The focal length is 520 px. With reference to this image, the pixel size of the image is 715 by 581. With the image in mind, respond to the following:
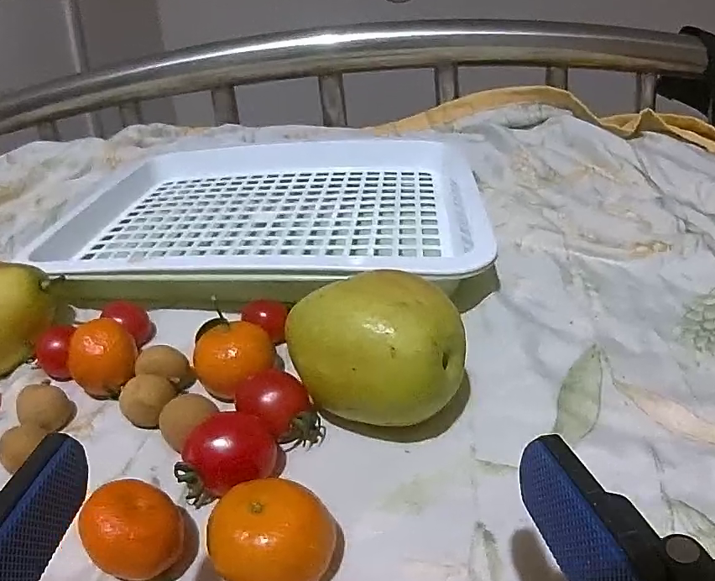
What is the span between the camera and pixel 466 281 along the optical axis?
0.30 meters

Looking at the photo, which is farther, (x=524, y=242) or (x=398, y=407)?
(x=524, y=242)

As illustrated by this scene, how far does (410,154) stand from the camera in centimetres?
47.1

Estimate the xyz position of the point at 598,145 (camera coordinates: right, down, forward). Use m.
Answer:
(0.244, -0.142, 0.463)

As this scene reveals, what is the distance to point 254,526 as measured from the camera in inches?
5.56

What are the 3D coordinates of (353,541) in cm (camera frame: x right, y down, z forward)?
(0.0, 8.7, 16.5)

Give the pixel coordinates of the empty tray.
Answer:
(271, 216)

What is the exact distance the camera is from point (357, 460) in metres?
0.20

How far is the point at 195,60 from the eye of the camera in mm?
576

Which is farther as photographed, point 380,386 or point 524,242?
point 524,242

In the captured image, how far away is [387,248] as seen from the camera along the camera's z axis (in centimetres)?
33.3

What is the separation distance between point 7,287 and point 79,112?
0.48 m

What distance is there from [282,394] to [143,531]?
82mm

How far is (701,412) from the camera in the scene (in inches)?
7.66

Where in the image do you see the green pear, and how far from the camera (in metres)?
(376, 348), 0.183 metres

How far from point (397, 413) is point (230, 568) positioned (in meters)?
0.08

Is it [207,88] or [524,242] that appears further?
[207,88]

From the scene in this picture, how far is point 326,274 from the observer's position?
0.27 m

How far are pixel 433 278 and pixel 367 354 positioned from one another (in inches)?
3.48
